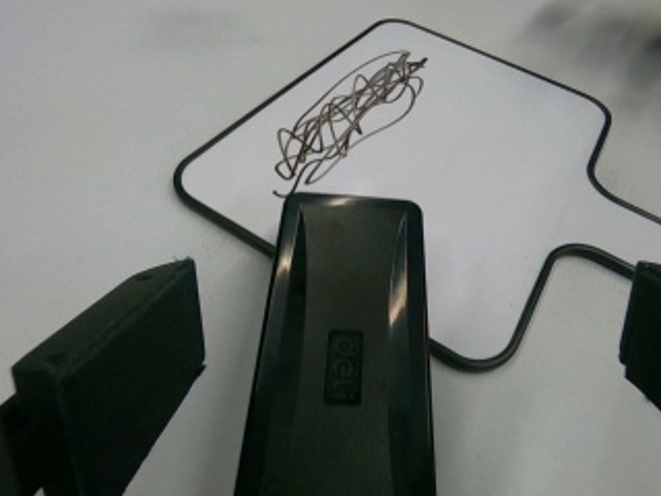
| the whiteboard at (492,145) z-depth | 23.2 centimeters. |
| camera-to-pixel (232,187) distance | 20.6 centimeters. |
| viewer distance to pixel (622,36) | 32.4 centimeters. |
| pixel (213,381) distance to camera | 15.6 centimeters. |
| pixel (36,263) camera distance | 18.1 centimeters. |
